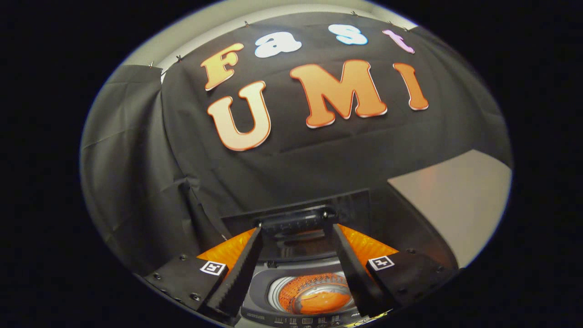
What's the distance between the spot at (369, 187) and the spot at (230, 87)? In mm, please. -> 846 mm
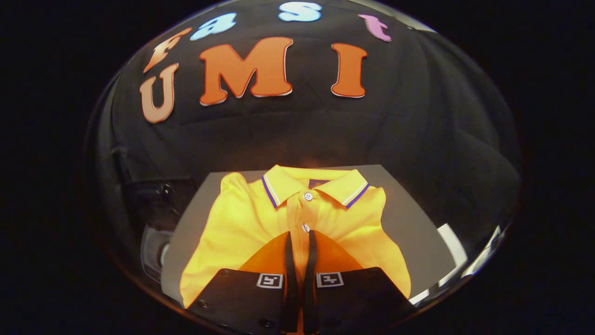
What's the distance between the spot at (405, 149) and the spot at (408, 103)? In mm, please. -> 336 mm
